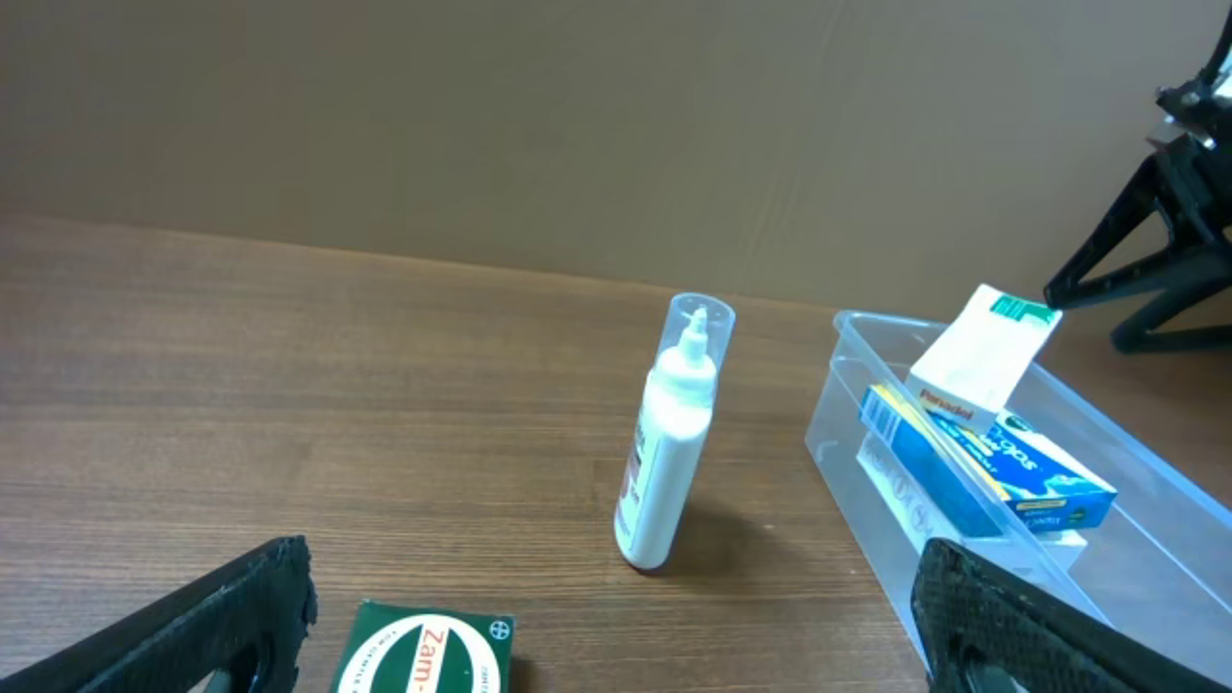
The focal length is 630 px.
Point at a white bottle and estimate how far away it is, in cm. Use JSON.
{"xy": [682, 382], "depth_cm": 27.5}
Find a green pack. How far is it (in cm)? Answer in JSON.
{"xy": [420, 651], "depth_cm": 22.7}
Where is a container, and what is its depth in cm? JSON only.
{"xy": [1148, 576], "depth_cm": 30.5}
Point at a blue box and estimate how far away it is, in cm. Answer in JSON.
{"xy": [1046, 487], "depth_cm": 31.3}
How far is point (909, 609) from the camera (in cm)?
31.5
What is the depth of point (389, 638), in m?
0.23
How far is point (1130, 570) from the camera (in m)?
0.31
